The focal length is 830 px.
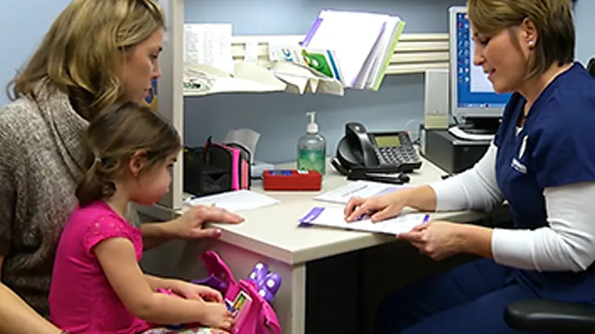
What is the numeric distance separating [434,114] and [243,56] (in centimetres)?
63

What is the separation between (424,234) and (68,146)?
74 cm

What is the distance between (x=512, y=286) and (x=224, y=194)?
0.72 metres

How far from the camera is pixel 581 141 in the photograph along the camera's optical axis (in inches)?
62.1

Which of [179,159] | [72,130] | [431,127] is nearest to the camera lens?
[72,130]

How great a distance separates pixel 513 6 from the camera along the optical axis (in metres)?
1.71

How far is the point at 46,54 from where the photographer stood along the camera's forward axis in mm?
1632

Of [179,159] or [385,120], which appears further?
[385,120]

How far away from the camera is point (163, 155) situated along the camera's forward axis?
1541mm

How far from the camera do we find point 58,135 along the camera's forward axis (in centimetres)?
156

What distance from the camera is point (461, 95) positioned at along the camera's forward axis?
2.46 meters

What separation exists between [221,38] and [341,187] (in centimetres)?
51

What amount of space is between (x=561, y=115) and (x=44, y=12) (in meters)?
1.29

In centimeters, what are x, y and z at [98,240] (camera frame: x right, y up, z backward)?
(-35, -13, -146)

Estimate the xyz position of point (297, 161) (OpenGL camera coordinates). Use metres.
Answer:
(0.00, 0.02, -2.42)

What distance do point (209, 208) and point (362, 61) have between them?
687 mm

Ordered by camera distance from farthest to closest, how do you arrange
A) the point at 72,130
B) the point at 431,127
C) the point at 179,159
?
the point at 431,127, the point at 179,159, the point at 72,130

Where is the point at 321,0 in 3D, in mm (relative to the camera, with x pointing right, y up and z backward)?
(75, 518, -2570)

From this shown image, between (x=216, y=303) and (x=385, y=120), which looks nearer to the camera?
(x=216, y=303)

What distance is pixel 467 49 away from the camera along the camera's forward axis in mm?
2442

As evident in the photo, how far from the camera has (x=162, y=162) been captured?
1548 millimetres

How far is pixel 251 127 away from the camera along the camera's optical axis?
2481 mm

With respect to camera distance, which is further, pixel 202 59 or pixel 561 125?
pixel 202 59
